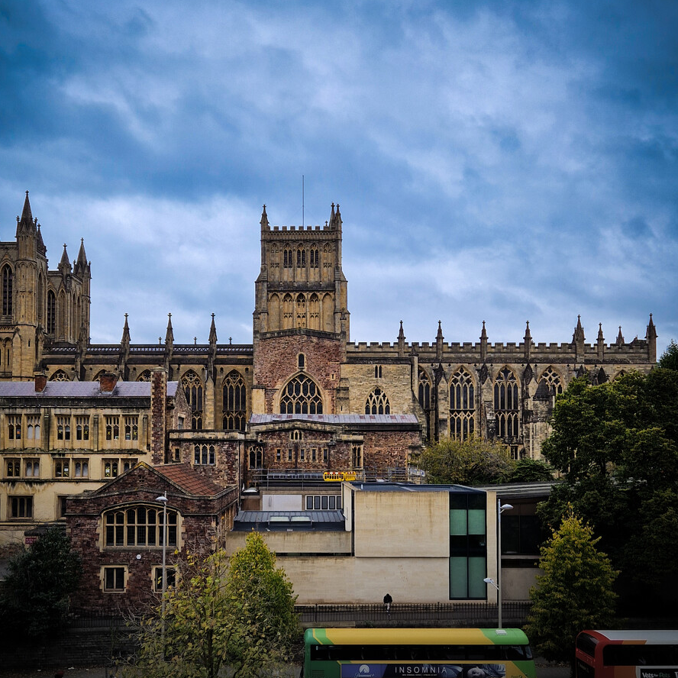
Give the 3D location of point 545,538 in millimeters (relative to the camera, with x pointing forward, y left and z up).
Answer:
(32908, -9878, -9567)

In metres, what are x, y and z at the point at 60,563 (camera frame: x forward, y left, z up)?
(27.12, 11.22, -9.04)

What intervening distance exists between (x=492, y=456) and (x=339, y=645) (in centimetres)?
3921

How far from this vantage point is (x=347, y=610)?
30.2 meters

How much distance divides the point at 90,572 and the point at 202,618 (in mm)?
12581

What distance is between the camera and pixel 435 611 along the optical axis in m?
30.3

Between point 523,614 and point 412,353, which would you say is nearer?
point 523,614

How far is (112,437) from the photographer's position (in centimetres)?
4586

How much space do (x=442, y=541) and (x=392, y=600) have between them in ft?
11.5

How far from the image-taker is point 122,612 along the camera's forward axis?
27.6m

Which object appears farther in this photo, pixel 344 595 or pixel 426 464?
pixel 426 464

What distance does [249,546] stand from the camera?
26.7 metres

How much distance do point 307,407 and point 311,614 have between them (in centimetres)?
3948

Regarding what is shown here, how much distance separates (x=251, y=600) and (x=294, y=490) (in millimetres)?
20894

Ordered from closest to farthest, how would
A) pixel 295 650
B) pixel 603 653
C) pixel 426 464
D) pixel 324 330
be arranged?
pixel 603 653 → pixel 295 650 → pixel 426 464 → pixel 324 330

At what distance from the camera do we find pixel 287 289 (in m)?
79.4

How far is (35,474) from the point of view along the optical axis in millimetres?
45055

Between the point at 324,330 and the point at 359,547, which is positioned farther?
the point at 324,330

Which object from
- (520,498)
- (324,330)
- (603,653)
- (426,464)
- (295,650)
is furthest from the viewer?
(324,330)

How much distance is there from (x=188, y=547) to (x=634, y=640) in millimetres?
17031

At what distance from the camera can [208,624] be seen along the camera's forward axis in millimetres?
17109

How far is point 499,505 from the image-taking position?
32.7m

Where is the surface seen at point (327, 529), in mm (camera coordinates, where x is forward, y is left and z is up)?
(33653, 553, -9426)
